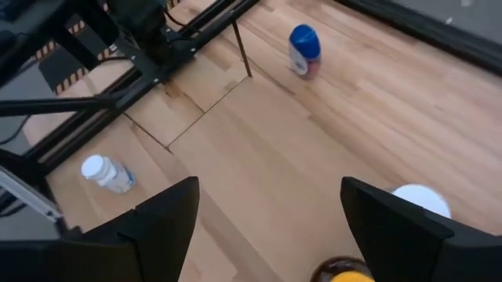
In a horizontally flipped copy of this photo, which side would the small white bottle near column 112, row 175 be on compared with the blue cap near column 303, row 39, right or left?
Right.
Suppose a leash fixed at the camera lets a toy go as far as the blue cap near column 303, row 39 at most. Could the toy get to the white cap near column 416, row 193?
Yes.
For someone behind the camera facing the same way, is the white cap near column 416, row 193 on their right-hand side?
Yes.
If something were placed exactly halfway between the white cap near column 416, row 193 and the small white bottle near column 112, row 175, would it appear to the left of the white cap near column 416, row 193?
Yes.
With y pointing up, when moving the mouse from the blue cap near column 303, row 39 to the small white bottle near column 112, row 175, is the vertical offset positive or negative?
Negative.
